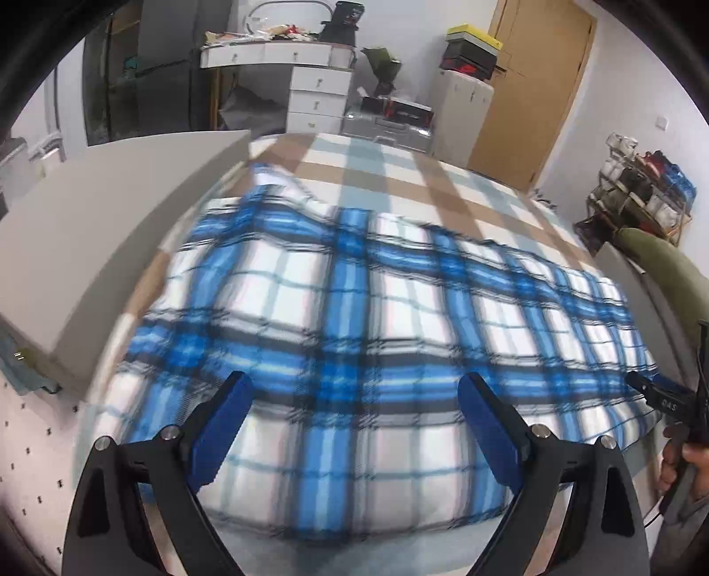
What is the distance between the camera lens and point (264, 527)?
0.083 m

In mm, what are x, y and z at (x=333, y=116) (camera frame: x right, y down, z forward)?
(-122, -1055, 1297)

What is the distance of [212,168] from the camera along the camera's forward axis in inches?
9.50

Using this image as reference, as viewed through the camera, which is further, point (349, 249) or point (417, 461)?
point (349, 249)

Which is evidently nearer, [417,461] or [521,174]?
[417,461]

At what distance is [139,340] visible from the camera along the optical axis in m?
0.123

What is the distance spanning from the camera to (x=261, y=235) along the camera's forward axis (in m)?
0.172

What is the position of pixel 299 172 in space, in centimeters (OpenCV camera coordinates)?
(-7.4, -17.4, 33.3)

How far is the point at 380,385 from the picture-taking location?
137 mm

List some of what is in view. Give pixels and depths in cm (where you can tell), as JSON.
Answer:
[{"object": "bed", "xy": [426, 177], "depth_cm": 42.0}, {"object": "blue plaid cloth", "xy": [377, 337], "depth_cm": 15.7}, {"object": "plain grey board", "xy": [102, 248]}]

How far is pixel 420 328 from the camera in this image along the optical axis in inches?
6.58

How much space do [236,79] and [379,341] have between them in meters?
2.012

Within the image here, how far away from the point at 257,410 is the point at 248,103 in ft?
6.312

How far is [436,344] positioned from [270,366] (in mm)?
97

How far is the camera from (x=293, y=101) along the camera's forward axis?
4.026 ft

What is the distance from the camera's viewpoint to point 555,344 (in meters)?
0.191

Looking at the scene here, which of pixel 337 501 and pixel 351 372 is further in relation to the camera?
pixel 351 372

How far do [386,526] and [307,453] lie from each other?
51 millimetres
